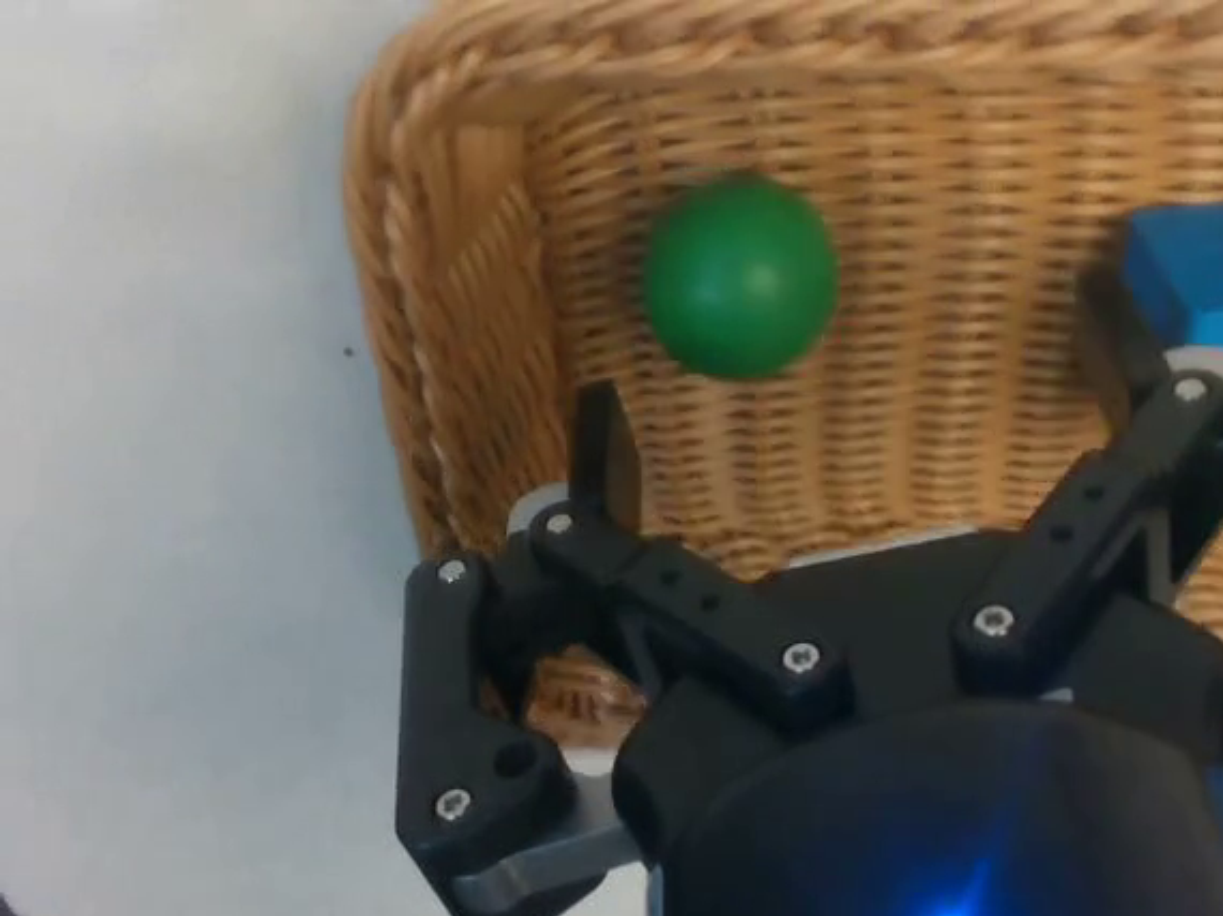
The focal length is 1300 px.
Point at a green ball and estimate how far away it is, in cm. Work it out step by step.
Location: (741, 269)
Endpoints: (741, 176), (741, 376)
Apparent size = 376 - 176 = 200 px
Actual size: about 4.1 cm
Distance from the camera = focal length * actual size / apparent size = 1300 * 4.1 / 200 = 26.6 cm
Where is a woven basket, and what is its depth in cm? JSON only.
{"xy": [970, 140], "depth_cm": 29.4}
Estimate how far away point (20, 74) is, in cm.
29.0
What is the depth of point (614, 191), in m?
0.30
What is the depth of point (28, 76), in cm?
29.0
